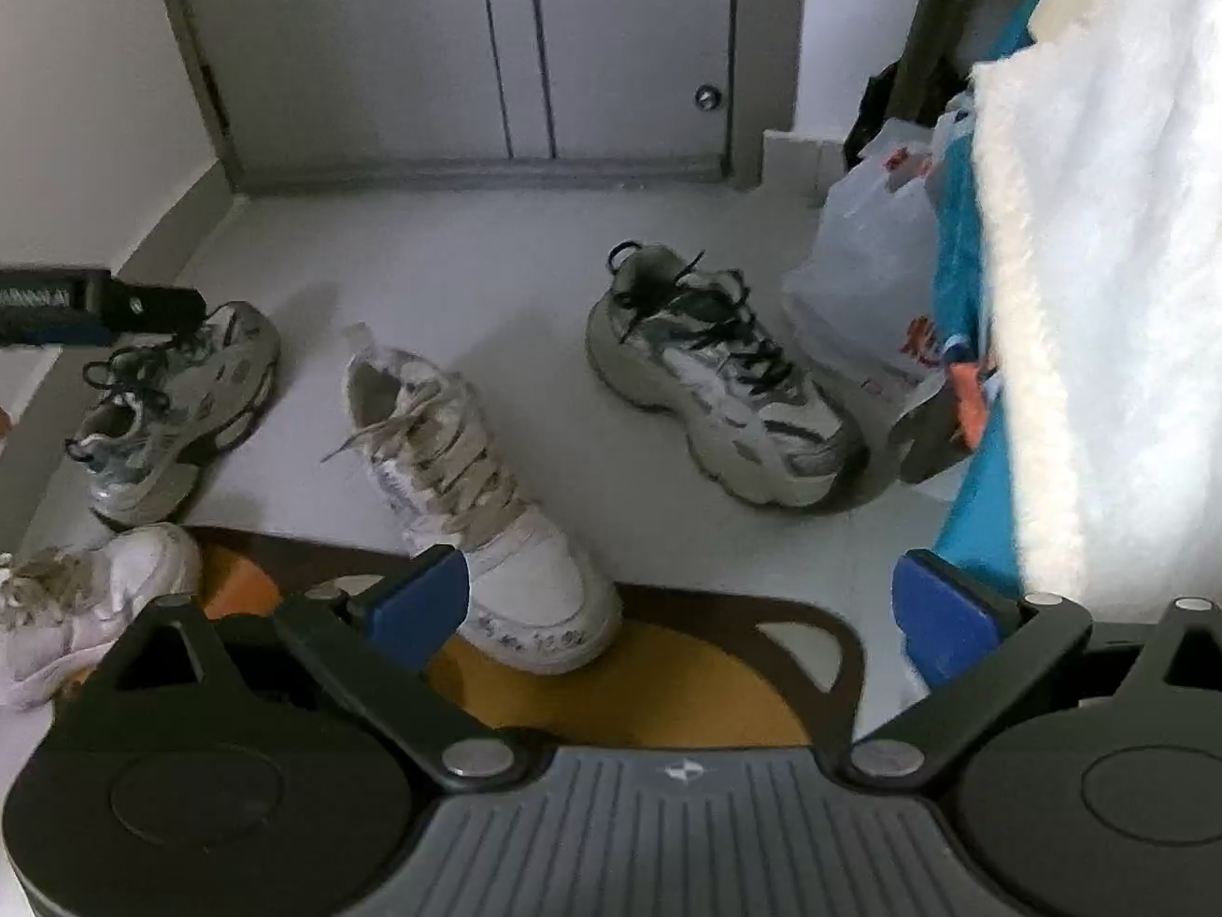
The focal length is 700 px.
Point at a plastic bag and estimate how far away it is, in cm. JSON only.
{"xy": [858, 304], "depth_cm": 52.2}
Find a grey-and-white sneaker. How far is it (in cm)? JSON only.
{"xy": [675, 337], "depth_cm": 48.6}
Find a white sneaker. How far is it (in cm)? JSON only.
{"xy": [541, 612], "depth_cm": 39.8}
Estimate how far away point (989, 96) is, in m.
0.194
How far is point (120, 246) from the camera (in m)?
0.602
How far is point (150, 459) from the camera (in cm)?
45.1
